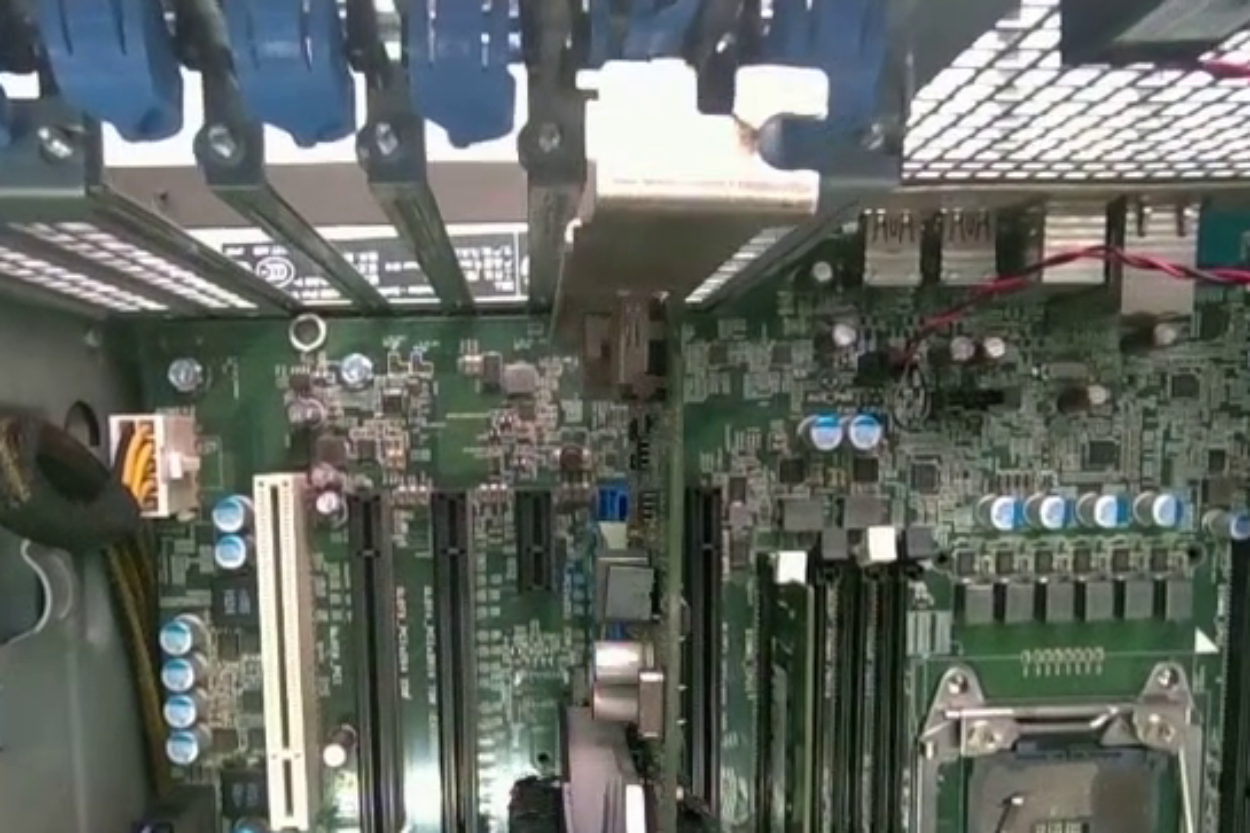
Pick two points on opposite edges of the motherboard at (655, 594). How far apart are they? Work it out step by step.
Actual size: about 27.3 cm
Endpoints: (160, 554), (1225, 642)
Size in pixels = sqrt((1225 - 160)^2 + (642 - 554)^2) = 1069 px
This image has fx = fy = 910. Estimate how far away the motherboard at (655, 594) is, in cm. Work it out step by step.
Depth = focal length * actual size / size in pixels = 910 * 27.3 / 1069 = 23.2 cm
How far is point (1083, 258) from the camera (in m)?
0.193
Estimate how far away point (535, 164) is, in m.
0.115
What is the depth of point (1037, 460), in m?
0.227
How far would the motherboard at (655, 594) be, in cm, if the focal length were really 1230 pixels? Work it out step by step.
Depth = focal length * actual size / size in pixels = 1230 * 27.3 / 1069 = 31.4 cm
